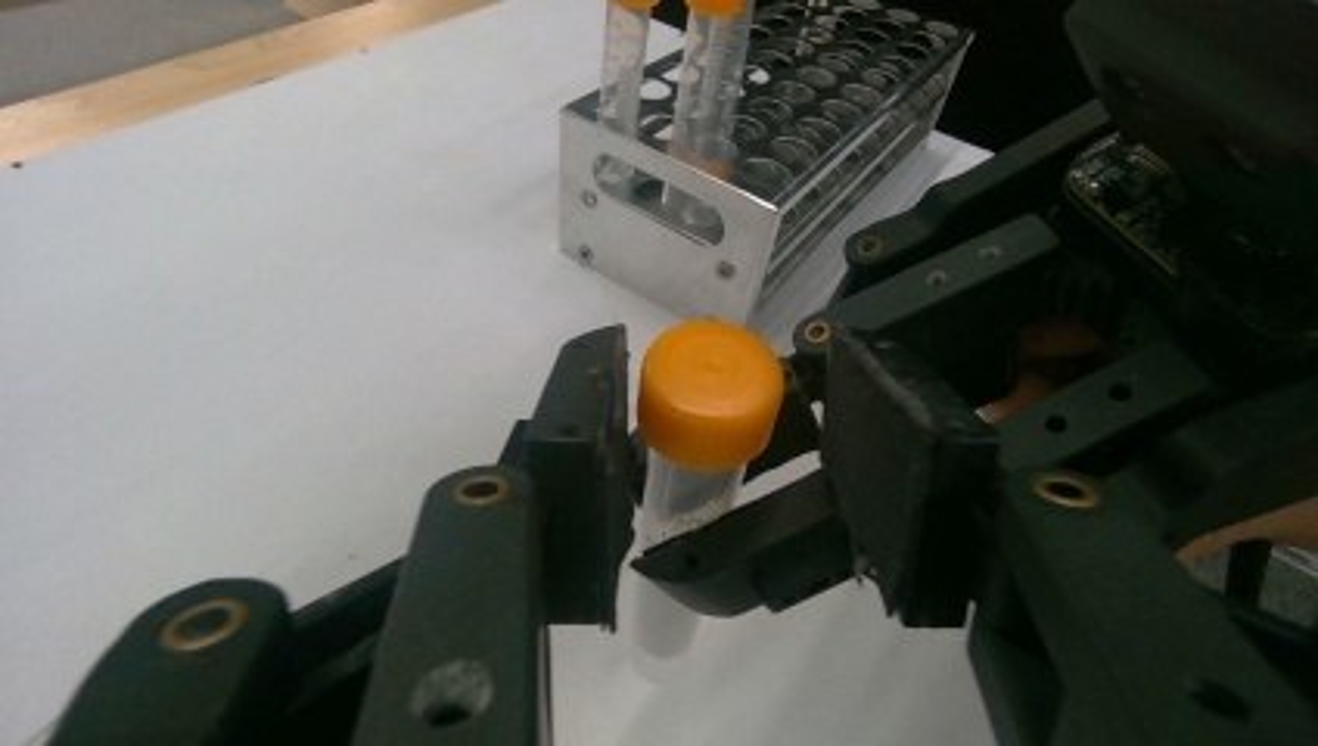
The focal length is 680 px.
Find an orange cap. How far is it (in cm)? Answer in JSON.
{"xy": [710, 371], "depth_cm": 9.8}
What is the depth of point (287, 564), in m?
0.21
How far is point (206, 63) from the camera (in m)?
0.45
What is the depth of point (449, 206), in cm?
34.1
